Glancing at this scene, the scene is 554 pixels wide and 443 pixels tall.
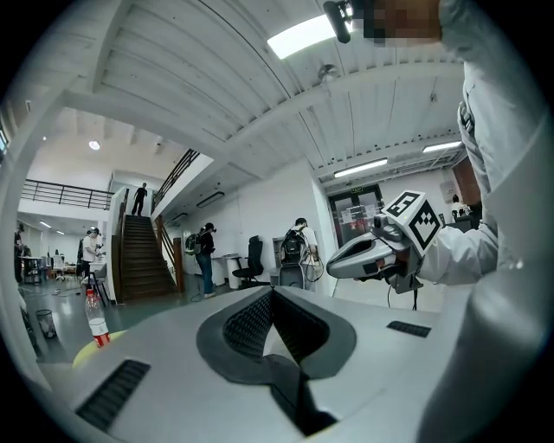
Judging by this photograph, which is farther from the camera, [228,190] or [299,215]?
[228,190]

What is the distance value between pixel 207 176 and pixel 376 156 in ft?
12.149

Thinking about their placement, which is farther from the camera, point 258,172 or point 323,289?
point 258,172

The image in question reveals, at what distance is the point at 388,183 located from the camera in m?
3.602

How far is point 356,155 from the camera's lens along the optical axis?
253.8 centimetres

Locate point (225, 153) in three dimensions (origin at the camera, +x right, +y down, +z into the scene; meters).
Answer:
(-0.760, -1.040, 1.797)

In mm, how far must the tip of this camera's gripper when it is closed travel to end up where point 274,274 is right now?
2252

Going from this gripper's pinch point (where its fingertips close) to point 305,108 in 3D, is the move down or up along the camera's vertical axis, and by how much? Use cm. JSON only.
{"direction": "up", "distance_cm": 157.5}

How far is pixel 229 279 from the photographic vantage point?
2686 mm

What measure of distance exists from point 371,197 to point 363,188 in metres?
0.460

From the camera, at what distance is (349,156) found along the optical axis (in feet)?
8.466

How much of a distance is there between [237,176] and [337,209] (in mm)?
3610

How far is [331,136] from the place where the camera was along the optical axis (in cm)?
196.1

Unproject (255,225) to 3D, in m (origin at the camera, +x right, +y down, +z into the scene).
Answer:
(-0.445, 0.094, 2.961)

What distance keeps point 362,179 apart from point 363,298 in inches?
143.08

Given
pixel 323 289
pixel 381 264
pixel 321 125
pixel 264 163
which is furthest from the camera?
pixel 264 163

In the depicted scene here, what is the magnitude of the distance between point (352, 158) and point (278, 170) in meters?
1.808

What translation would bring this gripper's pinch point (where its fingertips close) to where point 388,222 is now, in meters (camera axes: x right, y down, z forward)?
(0.199, -0.051, 0.085)

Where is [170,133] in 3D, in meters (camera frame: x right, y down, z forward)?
(-1.286, -1.076, 1.154)

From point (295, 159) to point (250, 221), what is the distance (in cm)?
173.3

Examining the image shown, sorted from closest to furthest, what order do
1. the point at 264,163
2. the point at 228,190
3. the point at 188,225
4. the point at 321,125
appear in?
1. the point at 321,125
2. the point at 264,163
3. the point at 228,190
4. the point at 188,225

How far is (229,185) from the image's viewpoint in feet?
10.847

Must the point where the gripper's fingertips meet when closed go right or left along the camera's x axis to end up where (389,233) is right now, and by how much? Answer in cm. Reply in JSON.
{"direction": "right", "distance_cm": 18.2}

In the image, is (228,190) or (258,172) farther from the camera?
(228,190)

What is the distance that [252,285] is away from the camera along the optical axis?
8.965 feet

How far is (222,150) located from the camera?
175.5 centimetres

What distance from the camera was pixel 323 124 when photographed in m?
1.686
